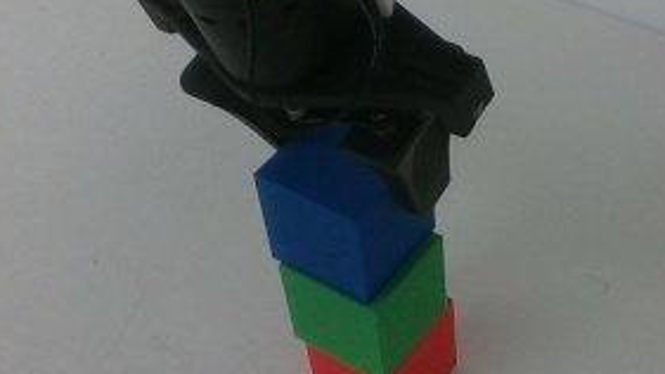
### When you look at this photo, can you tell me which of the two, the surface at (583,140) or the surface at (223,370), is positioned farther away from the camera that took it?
The surface at (583,140).

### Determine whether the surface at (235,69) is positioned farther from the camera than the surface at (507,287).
No.

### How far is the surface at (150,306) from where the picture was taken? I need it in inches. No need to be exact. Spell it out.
Twenty-three inches.

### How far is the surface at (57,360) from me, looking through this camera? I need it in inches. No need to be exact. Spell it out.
Twenty-two inches.

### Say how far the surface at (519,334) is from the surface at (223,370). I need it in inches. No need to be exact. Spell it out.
Six inches.

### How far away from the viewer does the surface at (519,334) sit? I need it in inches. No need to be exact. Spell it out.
Twenty-one inches.

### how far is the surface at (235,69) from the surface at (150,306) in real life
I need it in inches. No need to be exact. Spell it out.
Ten inches.

